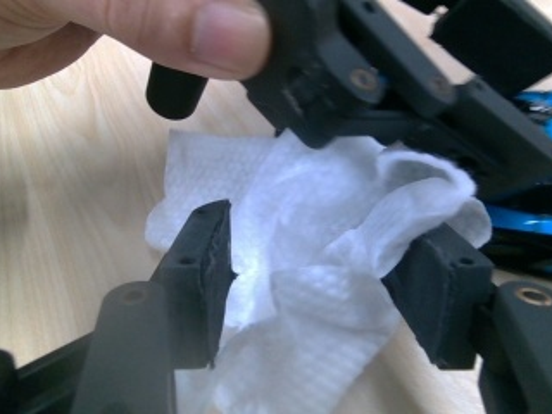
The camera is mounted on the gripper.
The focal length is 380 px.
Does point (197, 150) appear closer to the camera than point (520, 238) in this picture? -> no
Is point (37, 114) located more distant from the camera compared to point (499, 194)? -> yes
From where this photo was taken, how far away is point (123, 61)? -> 10.3 inches
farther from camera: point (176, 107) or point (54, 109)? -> point (54, 109)
